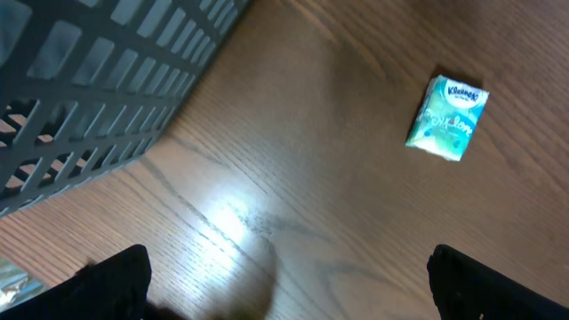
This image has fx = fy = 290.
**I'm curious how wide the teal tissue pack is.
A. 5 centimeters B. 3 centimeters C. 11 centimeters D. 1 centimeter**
A

